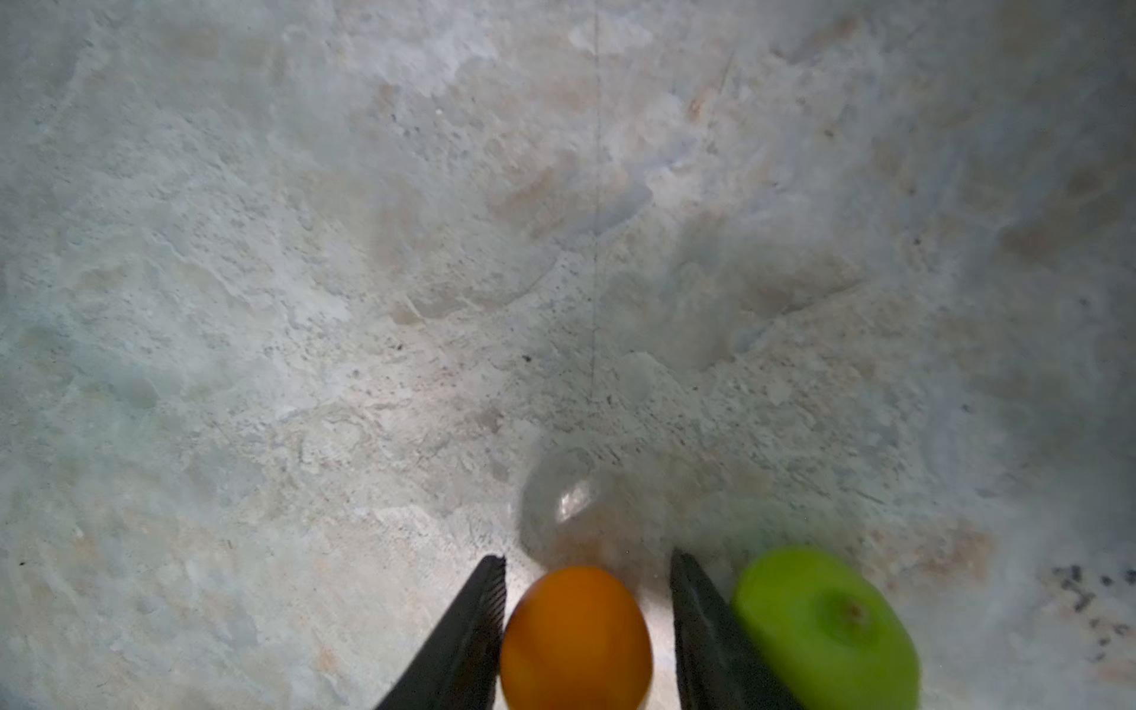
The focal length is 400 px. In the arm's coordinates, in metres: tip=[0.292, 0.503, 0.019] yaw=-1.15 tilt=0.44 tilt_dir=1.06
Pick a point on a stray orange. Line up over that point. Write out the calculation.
Stray orange: at (574, 639)
Spot straight below the gripper: (579, 578)
Offset right in the picture ~ 0.002 m
Offset up in the picture ~ -0.003 m
Picture right, in the arm's axes = (cos(yaw), sin(yaw)) = (cos(-1.15), sin(-1.15)) = (0.408, -0.913)
Picture up, in the arm's axes = (-sin(yaw), cos(yaw)) = (0.913, 0.408)
Move = offset right * picture right + offset up * picture up = 0.002 * (0.408, -0.913) + (-0.003) * (0.913, 0.408) = (-0.002, -0.003) m
New position = tip + move = (0.292, 0.503) + (-0.002, -0.003) = (0.290, 0.500) m
Length of the move = sqrt((-0.002)**2 + (-0.003)**2) = 0.004 m
Lined up before moving (within 0.02 m)? 0.004 < 0.02, so yes
